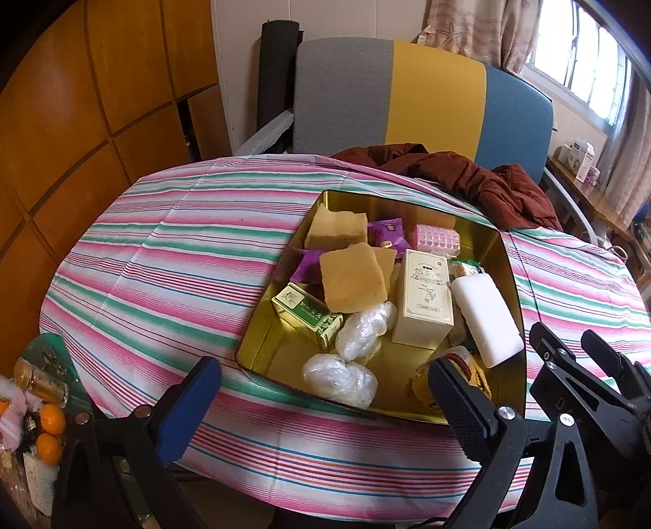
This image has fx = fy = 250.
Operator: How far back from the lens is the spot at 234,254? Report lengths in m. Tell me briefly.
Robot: That's 0.347 m.
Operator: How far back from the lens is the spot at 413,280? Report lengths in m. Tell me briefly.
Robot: That's 0.243 m.
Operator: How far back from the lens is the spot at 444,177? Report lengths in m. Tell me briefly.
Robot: That's 0.436 m.
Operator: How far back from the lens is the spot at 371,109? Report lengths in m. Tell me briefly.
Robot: That's 0.764 m.
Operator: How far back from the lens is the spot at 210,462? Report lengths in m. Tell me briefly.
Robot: That's 0.179 m.
